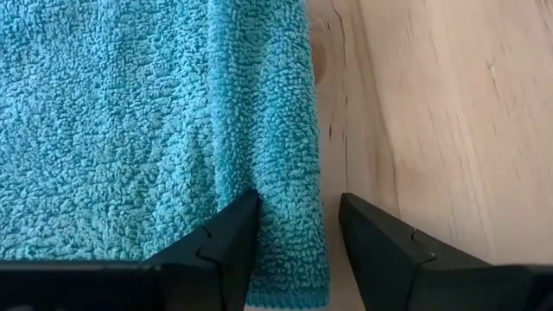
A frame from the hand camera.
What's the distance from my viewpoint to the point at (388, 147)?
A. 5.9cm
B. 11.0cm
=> B
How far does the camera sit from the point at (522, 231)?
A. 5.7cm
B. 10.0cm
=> B
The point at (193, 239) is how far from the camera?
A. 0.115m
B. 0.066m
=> B
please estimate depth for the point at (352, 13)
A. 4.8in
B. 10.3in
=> A
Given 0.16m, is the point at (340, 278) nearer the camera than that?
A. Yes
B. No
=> A
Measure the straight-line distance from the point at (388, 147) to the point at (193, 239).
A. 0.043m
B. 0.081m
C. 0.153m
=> B
